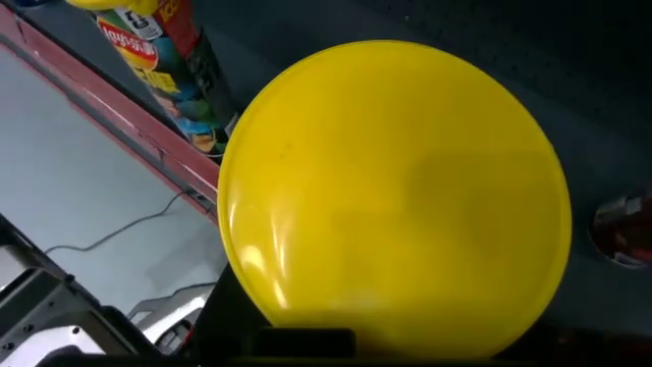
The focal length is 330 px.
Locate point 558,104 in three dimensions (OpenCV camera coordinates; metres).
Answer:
(0.280, -0.099, 0.390)

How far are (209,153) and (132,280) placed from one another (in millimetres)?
1182

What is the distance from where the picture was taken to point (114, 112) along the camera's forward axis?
17.30 inches

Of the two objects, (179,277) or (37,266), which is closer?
(37,266)

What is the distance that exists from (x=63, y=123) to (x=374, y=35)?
1.590m

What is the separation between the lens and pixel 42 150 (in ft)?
4.795

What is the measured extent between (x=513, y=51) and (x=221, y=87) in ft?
1.084

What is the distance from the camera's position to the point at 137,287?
4.187 ft

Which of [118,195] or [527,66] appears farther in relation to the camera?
[118,195]

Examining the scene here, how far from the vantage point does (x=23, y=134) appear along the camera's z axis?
147.4cm

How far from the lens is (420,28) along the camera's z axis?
0.427m

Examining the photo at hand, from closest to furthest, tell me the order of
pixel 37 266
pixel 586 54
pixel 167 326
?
pixel 586 54 < pixel 37 266 < pixel 167 326

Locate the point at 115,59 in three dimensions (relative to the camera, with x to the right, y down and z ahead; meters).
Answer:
(-0.277, -0.171, 0.439)

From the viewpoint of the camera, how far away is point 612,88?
350 millimetres

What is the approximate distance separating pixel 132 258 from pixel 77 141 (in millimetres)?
608

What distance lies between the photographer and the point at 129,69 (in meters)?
0.433

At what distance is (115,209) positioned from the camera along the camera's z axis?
1364 millimetres

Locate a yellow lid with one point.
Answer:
(396, 194)
